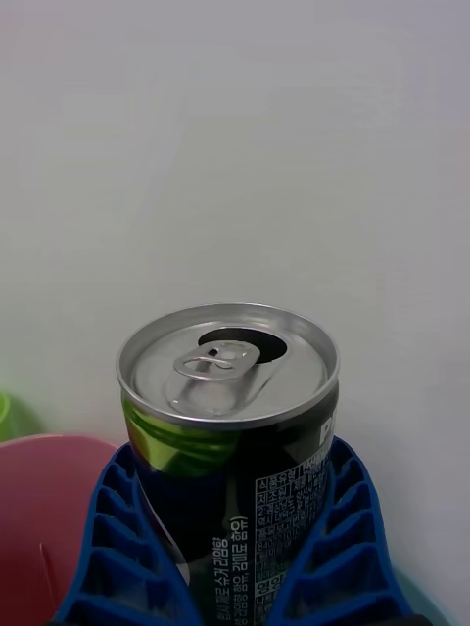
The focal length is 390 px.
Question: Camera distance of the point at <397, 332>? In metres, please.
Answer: 0.185

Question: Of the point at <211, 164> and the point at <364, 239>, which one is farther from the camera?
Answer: point at <211, 164>

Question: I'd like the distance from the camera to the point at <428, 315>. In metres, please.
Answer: 0.176

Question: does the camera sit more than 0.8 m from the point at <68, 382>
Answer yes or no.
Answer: No.

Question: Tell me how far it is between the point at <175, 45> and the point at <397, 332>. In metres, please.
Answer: 0.186

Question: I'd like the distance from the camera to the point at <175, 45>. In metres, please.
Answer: 0.200

